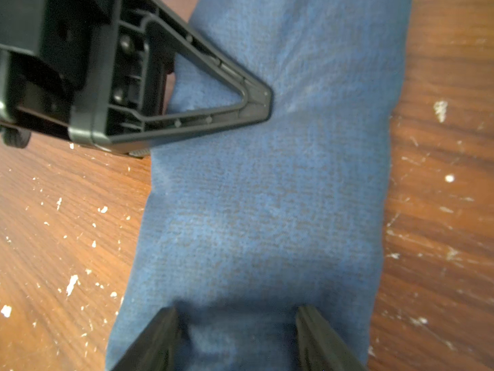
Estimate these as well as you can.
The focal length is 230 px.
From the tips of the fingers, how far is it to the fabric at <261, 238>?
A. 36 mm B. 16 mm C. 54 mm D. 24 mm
A.
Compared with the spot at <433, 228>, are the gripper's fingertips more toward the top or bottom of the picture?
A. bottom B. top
A.
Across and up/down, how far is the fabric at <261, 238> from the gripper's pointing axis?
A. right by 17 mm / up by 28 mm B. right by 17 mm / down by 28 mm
A.
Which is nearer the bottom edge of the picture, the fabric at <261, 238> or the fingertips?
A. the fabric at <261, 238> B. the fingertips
B.
